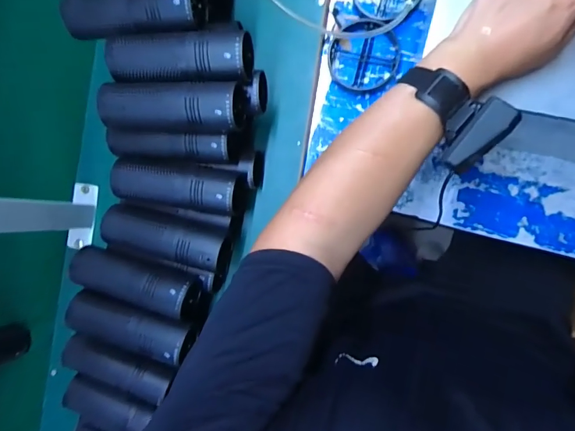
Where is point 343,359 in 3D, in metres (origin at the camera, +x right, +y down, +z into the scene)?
(0.049, 0.125, 0.345)

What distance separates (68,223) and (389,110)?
0.51 metres

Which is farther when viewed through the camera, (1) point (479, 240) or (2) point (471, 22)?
(1) point (479, 240)

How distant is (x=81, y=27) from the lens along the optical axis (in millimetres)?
457

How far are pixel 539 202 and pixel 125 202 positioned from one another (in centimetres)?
54.5

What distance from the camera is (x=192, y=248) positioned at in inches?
19.05

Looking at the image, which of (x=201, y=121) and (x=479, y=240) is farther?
(x=479, y=240)

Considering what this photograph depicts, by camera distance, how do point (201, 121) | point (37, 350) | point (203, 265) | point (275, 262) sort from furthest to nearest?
point (37, 350), point (203, 265), point (201, 121), point (275, 262)

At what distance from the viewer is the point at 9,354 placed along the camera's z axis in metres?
0.61

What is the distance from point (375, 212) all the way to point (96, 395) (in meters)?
0.51

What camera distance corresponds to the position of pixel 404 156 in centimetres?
35.2

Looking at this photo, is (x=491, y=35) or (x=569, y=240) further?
(x=569, y=240)

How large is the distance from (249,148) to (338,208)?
257 millimetres

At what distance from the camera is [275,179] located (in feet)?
1.88

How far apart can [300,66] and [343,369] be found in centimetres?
41.0

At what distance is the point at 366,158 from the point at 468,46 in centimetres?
14.1

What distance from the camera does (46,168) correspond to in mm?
936

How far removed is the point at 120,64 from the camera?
44.8 centimetres

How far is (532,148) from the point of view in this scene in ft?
1.85

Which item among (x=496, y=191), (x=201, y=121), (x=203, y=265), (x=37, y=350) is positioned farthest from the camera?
(x=37, y=350)

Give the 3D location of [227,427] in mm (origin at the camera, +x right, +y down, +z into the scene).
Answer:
(-40, 144, 267)

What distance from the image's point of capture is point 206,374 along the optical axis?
29.0 cm

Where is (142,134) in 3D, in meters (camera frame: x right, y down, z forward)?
(-0.177, -0.099, 0.480)
